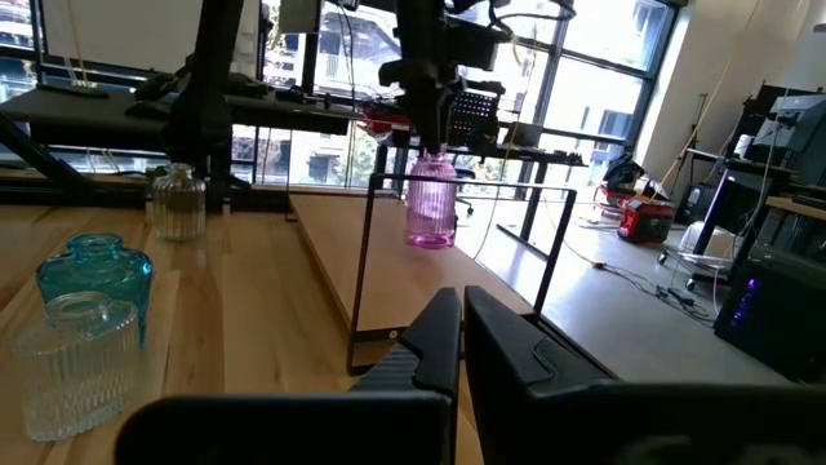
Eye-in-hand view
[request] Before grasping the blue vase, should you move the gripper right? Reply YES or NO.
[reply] NO
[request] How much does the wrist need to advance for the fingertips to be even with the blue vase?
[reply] About 18.4 centimetres along the axis.
